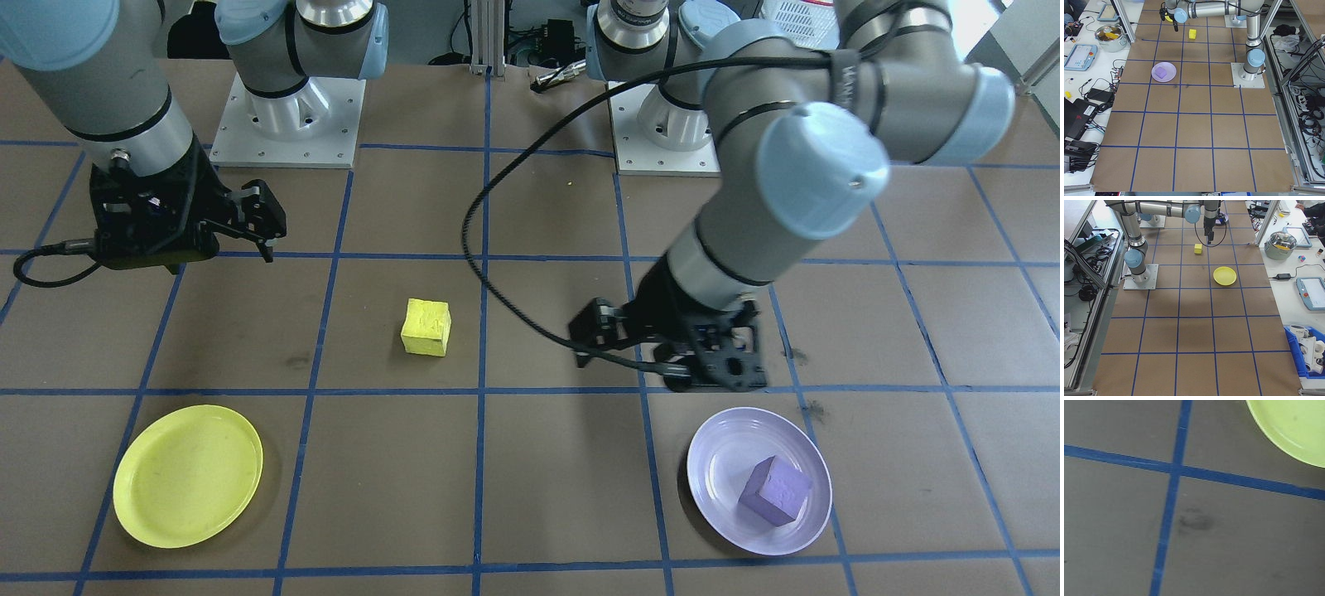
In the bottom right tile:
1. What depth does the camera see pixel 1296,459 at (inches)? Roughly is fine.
16
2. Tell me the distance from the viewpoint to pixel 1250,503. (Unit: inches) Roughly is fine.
16
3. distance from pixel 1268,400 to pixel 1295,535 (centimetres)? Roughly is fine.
13
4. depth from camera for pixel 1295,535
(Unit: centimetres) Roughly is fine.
42
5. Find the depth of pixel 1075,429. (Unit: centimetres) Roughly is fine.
39
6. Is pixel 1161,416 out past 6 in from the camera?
Yes.
